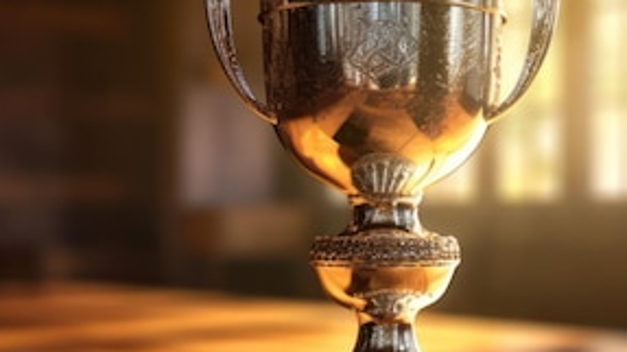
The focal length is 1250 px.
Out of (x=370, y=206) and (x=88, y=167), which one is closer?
(x=370, y=206)

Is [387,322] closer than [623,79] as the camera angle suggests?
Yes

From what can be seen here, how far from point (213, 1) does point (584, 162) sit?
13.6 feet

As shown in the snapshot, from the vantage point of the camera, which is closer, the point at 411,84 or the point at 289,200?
the point at 411,84

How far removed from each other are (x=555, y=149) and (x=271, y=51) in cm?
436

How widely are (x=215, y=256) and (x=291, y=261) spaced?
43 centimetres

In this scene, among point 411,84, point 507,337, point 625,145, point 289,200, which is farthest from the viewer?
point 289,200

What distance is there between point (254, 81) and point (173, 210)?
0.99m

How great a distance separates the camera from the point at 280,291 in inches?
281

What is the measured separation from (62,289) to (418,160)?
12.4 ft

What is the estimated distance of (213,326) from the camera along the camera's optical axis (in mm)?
2840

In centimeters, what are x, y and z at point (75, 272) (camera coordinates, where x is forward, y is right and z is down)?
(757, -142, 58)

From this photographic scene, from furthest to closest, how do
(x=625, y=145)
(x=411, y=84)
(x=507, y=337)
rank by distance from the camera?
(x=625, y=145), (x=507, y=337), (x=411, y=84)

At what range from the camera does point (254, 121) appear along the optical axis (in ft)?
24.4

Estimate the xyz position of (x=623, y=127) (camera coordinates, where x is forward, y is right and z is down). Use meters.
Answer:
(4.90, 1.23, -0.19)

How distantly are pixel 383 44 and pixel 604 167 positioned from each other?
4.17 meters

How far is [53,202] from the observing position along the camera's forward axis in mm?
8010

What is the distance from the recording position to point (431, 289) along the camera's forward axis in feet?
3.52

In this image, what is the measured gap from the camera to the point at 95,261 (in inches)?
299

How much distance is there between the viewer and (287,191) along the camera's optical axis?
738 cm

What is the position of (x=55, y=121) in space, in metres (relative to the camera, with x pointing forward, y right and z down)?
(8.03, -1.62, -0.34)

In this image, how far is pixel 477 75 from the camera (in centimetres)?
106

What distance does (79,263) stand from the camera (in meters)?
7.56
